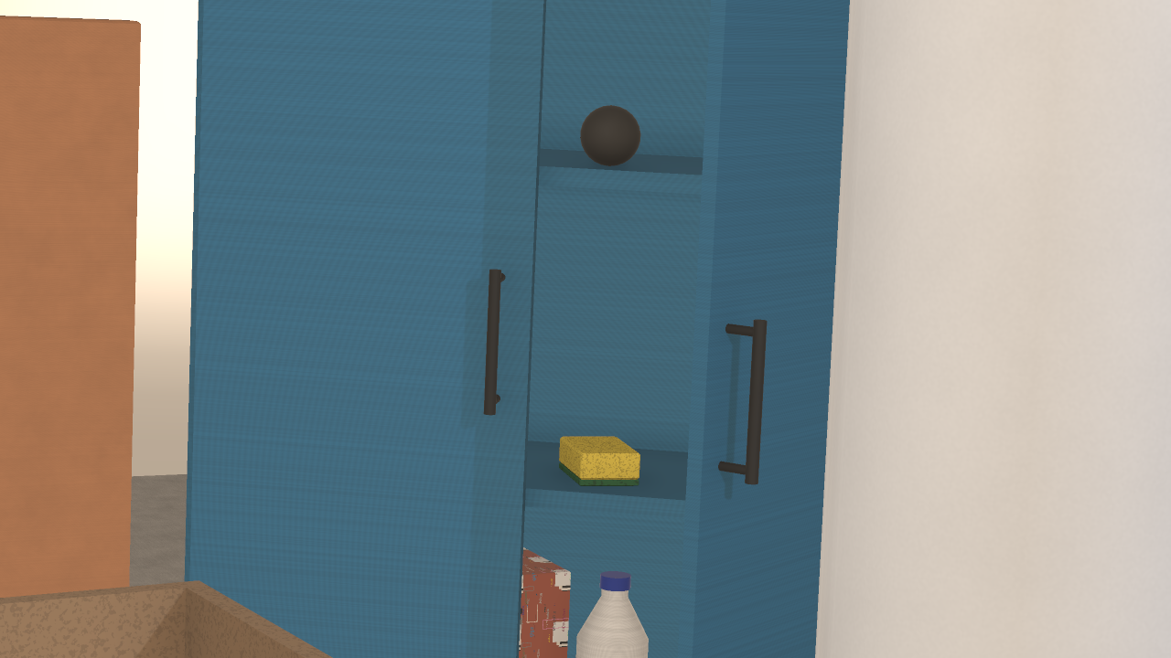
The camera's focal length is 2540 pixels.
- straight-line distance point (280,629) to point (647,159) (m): 1.60
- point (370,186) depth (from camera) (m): 2.36
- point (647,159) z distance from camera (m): 2.51
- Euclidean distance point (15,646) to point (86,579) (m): 3.23
